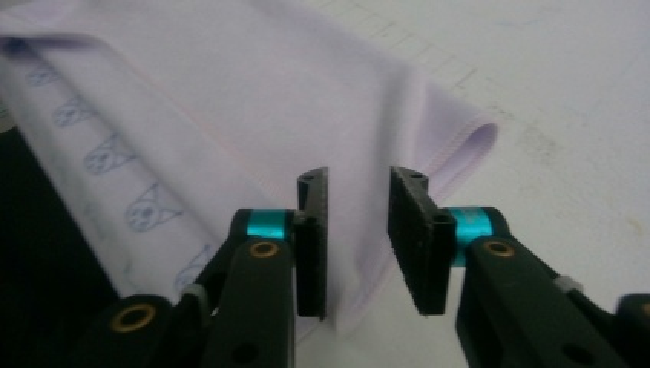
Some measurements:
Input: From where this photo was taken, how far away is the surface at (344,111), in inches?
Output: 8.1 inches
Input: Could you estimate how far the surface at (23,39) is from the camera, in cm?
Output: 25.6 centimetres
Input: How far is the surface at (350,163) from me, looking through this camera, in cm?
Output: 18.7 centimetres
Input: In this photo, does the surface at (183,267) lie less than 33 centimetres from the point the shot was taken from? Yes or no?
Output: yes
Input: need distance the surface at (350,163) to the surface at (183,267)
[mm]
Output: 99 millimetres
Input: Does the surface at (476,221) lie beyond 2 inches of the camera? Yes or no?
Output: yes
